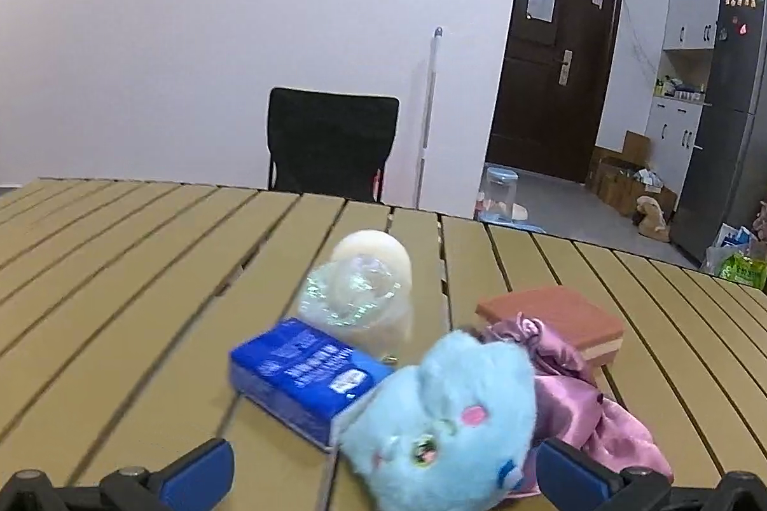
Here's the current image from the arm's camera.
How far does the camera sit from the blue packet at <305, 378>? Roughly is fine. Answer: roughly 230 mm
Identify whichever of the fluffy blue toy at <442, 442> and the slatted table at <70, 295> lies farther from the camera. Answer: the slatted table
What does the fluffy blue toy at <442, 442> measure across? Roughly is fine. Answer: roughly 85 mm
